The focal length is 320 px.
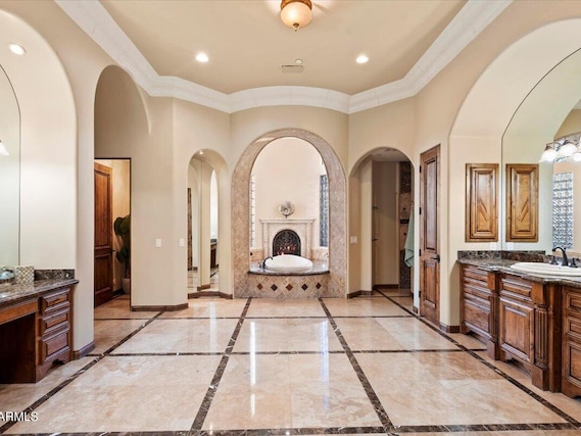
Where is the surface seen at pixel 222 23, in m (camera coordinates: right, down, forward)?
(-0.77, -2.19, 3.63)

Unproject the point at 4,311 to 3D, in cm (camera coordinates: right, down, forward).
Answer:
(-218, 71, 246)

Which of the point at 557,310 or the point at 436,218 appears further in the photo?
the point at 436,218

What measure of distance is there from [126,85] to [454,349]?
17.6 ft

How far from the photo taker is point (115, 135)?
16.6 feet

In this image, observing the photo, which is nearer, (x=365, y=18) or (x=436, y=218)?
(x=365, y=18)

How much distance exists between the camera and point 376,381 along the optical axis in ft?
9.28

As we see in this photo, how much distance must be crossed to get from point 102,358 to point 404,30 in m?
4.87

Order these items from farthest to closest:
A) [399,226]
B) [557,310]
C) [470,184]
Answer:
[399,226] → [470,184] → [557,310]

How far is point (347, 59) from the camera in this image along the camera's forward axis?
14.7 feet

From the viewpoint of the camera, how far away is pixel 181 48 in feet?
13.6

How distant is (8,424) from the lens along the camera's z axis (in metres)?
2.25

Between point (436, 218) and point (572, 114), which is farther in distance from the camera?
point (436, 218)

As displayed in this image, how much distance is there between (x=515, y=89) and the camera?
3496mm

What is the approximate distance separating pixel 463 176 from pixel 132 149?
4791mm

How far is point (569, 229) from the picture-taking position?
3.34 m

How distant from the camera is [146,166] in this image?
16.6 feet

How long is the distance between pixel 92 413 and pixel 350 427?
73.7 inches

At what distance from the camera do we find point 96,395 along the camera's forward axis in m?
2.60

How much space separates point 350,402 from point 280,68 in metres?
4.34

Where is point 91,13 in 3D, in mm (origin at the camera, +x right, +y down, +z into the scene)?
(-2041, -2095, 3305)

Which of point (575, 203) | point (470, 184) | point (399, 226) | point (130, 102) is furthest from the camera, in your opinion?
point (399, 226)

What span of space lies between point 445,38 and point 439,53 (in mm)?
299
